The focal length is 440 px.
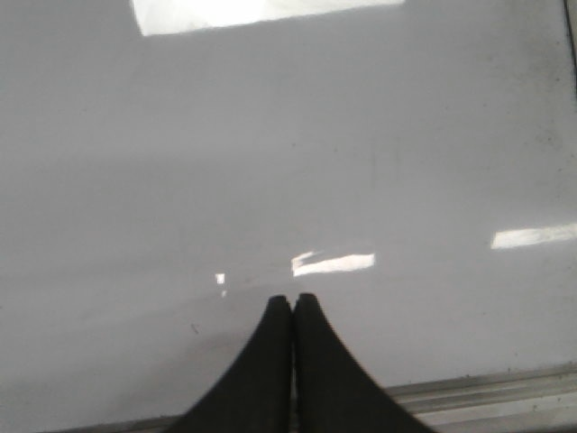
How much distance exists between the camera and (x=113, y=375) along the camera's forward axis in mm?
147

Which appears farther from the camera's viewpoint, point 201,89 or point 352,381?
point 201,89

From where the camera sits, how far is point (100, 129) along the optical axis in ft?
0.500

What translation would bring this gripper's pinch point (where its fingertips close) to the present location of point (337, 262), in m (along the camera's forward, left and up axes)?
(0.036, -0.015, 0.012)

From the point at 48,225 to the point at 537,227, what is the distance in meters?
0.169

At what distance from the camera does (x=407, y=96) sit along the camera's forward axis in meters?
0.158

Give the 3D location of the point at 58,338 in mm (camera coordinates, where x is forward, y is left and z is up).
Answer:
(147, 77, -43)

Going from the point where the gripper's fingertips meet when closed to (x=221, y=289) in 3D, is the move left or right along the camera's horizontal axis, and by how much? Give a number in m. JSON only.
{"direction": "left", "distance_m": 0.025}

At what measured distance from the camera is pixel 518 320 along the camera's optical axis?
15.4cm

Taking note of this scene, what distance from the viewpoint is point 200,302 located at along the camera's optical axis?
0.494 feet

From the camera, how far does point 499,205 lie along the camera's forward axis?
157 millimetres

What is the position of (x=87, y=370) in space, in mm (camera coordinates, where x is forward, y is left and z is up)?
(147, 68, -54)

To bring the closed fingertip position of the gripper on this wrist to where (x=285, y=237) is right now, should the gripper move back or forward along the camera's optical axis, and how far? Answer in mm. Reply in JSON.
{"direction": "forward", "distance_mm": 35}

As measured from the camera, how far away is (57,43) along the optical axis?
0.154m

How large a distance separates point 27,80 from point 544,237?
18.8 centimetres

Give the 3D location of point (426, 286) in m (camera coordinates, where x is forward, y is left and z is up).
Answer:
(0.154, -0.047, -0.027)

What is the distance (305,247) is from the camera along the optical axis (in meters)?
0.153

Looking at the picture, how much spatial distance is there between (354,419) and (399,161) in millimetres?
108

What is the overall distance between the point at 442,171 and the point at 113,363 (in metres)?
0.130

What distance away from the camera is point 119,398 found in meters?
0.145

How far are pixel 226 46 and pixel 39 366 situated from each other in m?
0.125

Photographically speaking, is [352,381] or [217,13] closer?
[352,381]

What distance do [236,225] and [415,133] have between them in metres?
0.071

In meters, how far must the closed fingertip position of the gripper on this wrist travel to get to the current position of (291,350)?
0.030

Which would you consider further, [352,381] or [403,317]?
[403,317]
